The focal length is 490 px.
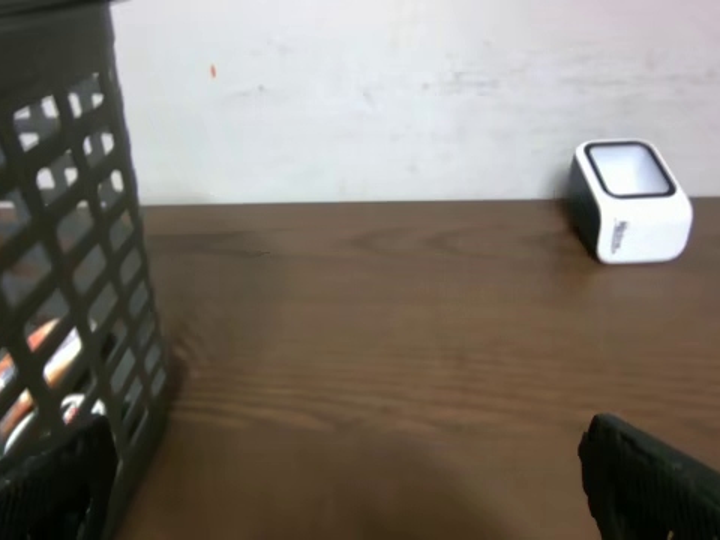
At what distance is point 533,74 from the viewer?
1.727ft

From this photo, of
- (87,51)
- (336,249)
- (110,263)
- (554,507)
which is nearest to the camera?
(87,51)

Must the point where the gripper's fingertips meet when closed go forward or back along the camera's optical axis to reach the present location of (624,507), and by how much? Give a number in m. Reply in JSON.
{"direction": "back", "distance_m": 0.017}

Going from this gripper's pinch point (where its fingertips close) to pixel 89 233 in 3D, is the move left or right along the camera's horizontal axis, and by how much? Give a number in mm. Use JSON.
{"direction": "left", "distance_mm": 120}

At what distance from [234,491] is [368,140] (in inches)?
15.97

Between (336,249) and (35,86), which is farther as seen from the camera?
(336,249)

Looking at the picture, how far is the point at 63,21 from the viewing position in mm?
188

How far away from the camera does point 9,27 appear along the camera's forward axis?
16.1cm

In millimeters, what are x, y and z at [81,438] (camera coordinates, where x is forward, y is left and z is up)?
(87, 51, -31)

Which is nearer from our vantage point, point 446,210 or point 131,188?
point 131,188

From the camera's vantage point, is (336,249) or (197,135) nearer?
(336,249)

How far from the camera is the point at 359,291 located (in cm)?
46.7

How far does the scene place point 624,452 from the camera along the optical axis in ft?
0.258

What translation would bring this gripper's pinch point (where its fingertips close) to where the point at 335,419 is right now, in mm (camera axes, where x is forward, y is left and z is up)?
(252, 14, -73)

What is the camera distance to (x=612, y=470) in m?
0.081

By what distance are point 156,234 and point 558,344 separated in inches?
17.65

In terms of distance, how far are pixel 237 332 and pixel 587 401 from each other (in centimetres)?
28.3

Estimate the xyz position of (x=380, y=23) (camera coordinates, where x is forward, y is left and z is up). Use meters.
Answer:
(0.503, -0.021, 0.255)

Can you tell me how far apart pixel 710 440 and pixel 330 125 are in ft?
1.480

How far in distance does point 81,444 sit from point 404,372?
0.311 m

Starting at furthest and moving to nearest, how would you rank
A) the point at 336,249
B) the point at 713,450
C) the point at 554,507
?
the point at 336,249, the point at 713,450, the point at 554,507

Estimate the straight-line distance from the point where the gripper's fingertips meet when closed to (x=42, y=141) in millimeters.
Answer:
167

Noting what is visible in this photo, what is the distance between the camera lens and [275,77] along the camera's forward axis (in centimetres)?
53.2

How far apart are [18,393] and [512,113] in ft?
1.731

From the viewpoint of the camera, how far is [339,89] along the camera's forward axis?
53.8 centimetres

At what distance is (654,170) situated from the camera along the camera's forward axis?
49.2 cm

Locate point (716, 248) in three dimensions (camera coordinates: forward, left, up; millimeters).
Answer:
(511, -367, 22)
